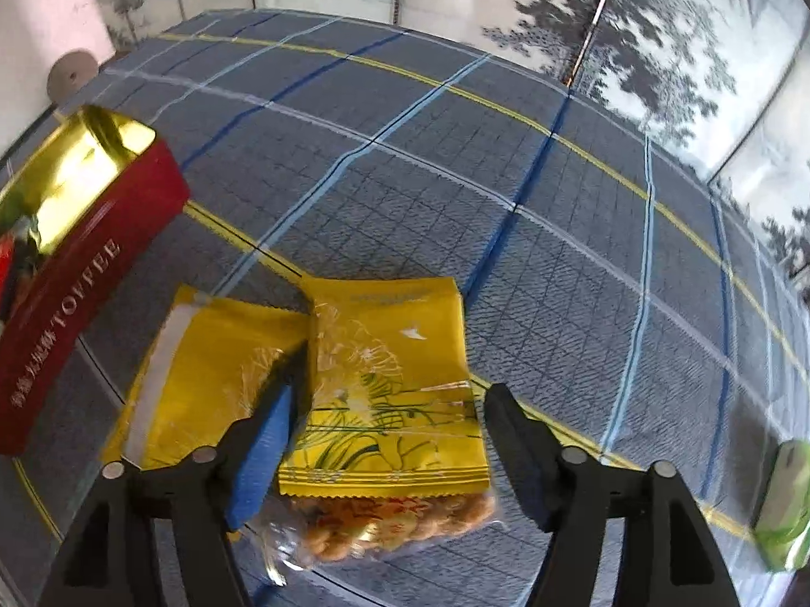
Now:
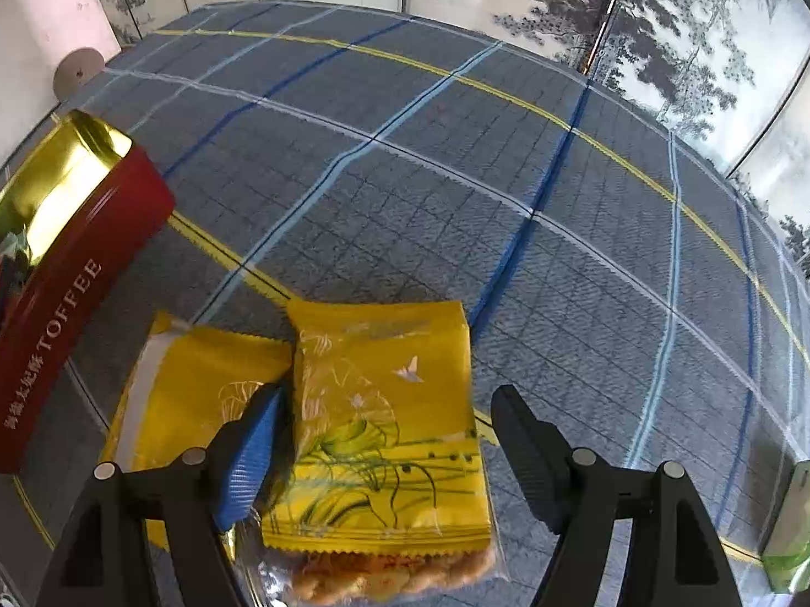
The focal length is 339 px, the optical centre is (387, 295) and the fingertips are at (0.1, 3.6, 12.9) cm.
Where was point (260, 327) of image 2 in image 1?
[274, 301]
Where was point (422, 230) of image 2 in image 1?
[418, 219]
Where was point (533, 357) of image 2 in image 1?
[518, 328]
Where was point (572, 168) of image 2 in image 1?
[552, 169]
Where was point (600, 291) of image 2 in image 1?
[577, 273]
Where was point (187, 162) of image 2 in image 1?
[199, 157]
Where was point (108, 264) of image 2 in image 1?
[126, 247]
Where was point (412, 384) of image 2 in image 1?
[414, 341]
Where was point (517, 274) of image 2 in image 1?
[502, 257]
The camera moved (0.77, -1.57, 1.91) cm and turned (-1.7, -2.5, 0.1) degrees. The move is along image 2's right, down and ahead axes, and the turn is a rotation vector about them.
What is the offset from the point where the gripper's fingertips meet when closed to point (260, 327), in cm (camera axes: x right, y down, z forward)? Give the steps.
Same point in image 1: (274, 301)
Lens distortion: small
Without the rotation = (274, 301) rotated by (1.7, 2.5, -0.1) degrees = (290, 291)
Shift in y = 291 − 327 = -36 px
Pixels from centre = 291 − 295 = -4 px
Depth = (focal length × move down − pixels from centre × move ahead) / shift = (339 × (-1.57) − (-4) × 1.91) / (-36) = (-532.23 − (-7.64)) / (-36) = -524.59 / (-36) = 14.6 cm
Right of the camera ≈ -5.8 cm
Down from the camera ≈ 1.4 cm
From the fingertips = (right, down, depth) − fingertips = (-5.8, 1.4, 14.6) − (0.1, 3.6, 12.9) = (-5.9, -2.2, 1.7) cm
Between the fingers? no
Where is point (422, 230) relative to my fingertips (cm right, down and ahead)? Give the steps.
Same point in image 1: (418, 219)
Lens distortion: small
Without the rotation = (418, 219) rotated by (1.7, 2.5, -0.1) degrees = (433, 208)
Shift in y = 208 − 230 = -22 px
Pixels from centre = 208 − 295 = -87 px
Depth = (focal length × move down − pixels from centre × move ahead) / shift = (339 × (-1.57) − (-87) × 1.91) / (-22) = (-532.23 − (-166.17)) / (-22) = -366.06 / (-22) = 16.6 cm
Right of the camera = (x − centre x) × depth / focal length = (422 − 387) × 16.6 / 339 = 1.7 cm
Down from the camera = (y − centre y) × depth / focal length = (230 − 295) × 16.6 / 339 = -3.2 cm
From the fingertips = (right, down, depth) − fingertips = (1.7, -3.2, 16.6) − (0.1, 3.6, 12.9) = (1.6, -6.8, 3.7) cm
Between the fingers? no
